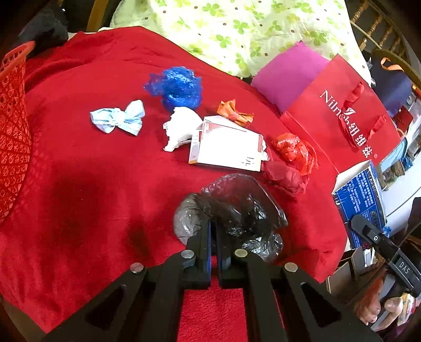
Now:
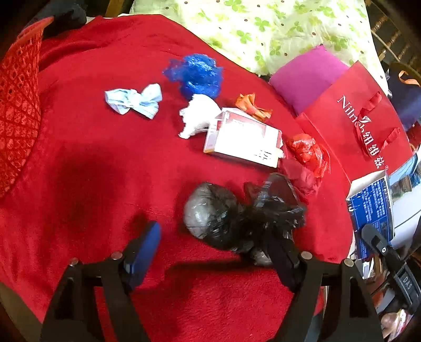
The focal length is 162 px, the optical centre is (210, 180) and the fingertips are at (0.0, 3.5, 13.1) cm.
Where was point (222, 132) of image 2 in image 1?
[204, 143]
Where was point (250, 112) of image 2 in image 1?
[231, 118]
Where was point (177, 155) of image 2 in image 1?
[163, 168]
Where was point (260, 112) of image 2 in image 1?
[241, 117]
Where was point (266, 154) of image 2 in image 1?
[248, 159]
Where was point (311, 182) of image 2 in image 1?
[298, 181]
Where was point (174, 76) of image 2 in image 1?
[154, 91]
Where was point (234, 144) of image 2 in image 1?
[217, 153]
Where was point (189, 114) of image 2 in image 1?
[172, 127]
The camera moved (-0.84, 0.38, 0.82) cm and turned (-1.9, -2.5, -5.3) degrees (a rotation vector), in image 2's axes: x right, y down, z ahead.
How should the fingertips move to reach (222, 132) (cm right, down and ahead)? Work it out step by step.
Same point in image 1: (204, 143)
Lens distortion: small
With the camera's turn undone = (204, 143) rotated by (1.9, 2.5, 5.3) degrees = (215, 137)
Shift in x = 215 − 222 = -7 px, too small to triangulate
Depth ≈ 15.9 cm
Right of the camera ≈ 1.3 cm
Down from the camera ≈ -4.9 cm
From the fingertips = (right, down, depth) − fingertips = (1.3, -4.9, 15.9) − (0.0, 3.5, 13.1) = (1.3, -8.4, 2.8) cm
If I closed now, would that point be between the fingertips? no
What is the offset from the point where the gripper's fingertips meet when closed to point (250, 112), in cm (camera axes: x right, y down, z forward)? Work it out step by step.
Same point in image 1: (231, 118)
Lens distortion: small
With the camera's turn undone = (231, 118) rotated by (1.9, 2.5, 5.3) degrees = (245, 114)
Shift in x = 245 − 250 = -5 px, too small to triangulate
Depth ≈ 26.8 cm
Right of the camera ≈ 7.2 cm
Down from the camera ≈ -12.2 cm
From the fingertips = (right, down, depth) − fingertips = (7.2, -12.2, 26.8) − (0.0, 3.5, 13.1) = (7.2, -15.7, 13.7) cm
If I closed now, would that point be between the fingertips? no
